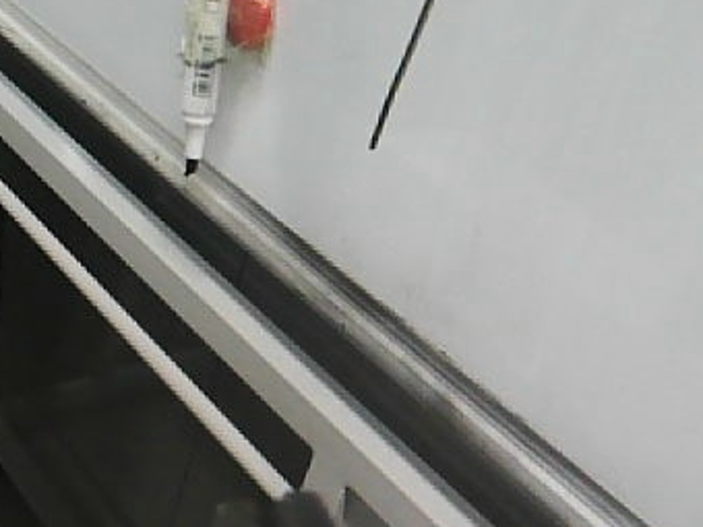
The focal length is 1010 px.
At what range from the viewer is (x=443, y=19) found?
327 millimetres

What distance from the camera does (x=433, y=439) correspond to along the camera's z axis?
1.192 feet

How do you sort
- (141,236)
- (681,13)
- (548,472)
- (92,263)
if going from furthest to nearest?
(92,263)
(141,236)
(548,472)
(681,13)

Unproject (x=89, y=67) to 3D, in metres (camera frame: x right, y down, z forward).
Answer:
(-0.127, -0.095, 0.486)

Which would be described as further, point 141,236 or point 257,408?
point 141,236

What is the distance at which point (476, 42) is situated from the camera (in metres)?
0.320

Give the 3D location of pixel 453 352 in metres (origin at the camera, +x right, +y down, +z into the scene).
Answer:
(0.034, 0.030, 0.345)

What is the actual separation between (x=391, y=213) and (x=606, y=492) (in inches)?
4.56

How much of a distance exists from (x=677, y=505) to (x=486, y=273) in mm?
89

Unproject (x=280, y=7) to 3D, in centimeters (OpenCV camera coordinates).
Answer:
(-2.7, -9.6, 38.1)

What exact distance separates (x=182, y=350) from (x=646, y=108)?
10.17 inches

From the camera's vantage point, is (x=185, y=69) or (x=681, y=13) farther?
(x=185, y=69)

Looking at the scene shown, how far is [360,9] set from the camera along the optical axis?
0.352 meters

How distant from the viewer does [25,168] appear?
0.566 m

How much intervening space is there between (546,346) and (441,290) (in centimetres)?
4.4

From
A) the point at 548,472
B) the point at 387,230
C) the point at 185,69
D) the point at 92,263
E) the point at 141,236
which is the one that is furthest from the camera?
the point at 92,263

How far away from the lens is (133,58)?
1.496 feet

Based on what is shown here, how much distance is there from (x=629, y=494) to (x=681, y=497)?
1.6cm

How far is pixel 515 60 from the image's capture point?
12.22 inches

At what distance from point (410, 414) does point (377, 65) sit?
0.124 metres

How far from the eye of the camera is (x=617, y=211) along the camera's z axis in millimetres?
293

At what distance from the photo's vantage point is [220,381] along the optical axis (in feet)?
1.478

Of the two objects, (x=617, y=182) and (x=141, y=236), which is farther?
(x=141, y=236)
